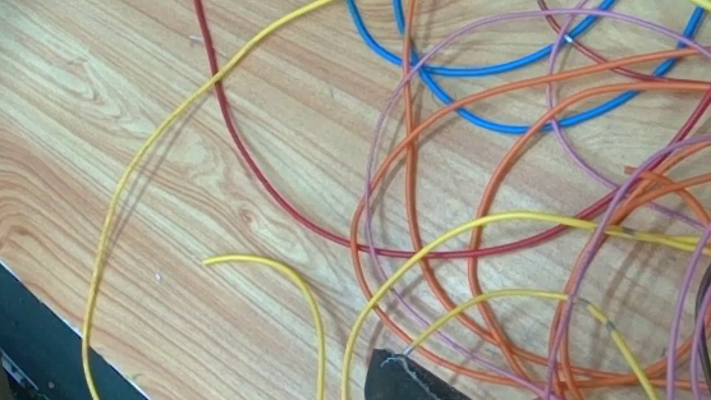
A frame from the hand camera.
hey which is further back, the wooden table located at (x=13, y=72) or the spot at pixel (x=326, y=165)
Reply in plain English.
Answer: Looking at the wooden table located at (x=13, y=72) and the spot at pixel (x=326, y=165), the one further back is the wooden table located at (x=13, y=72).
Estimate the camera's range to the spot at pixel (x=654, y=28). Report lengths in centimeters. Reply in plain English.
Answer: Relative to the camera, the spot at pixel (x=654, y=28) sits at a depth of 22.5cm.
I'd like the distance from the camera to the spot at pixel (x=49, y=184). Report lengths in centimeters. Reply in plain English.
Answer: The spot at pixel (x=49, y=184) lies at roughly 31.8cm from the camera.
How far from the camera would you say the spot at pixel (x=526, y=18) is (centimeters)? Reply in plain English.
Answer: The depth of the spot at pixel (x=526, y=18) is 24.7cm.
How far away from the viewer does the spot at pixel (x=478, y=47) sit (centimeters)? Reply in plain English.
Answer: Looking through the camera, the spot at pixel (x=478, y=47) is about 25.1cm away.
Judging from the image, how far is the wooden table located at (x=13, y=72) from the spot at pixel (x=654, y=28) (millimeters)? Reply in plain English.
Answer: The 3D distance between the wooden table located at (x=13, y=72) and the spot at pixel (x=654, y=28) comes to 246mm.
